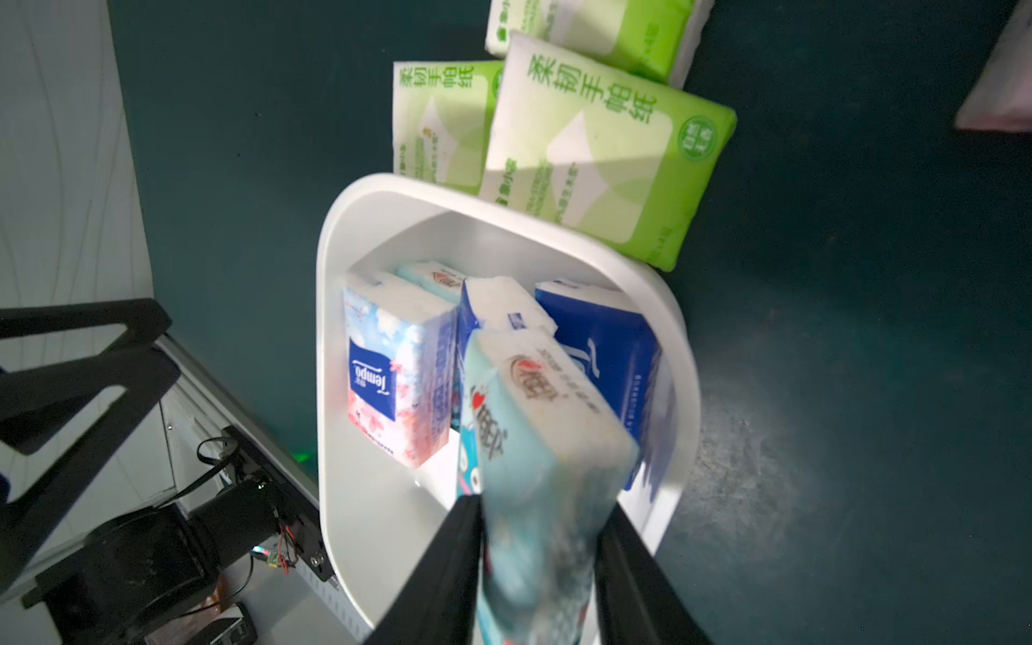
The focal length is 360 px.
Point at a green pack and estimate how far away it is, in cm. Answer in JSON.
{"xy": [603, 151], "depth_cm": 11.5}
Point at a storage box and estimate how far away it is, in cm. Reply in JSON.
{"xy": [329, 313], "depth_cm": 16.7}
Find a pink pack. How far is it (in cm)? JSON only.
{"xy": [396, 369], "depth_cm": 15.6}
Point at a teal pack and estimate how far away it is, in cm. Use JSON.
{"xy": [536, 425], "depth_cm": 7.5}
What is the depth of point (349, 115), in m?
0.228
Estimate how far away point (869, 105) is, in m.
0.116
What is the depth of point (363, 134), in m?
0.226
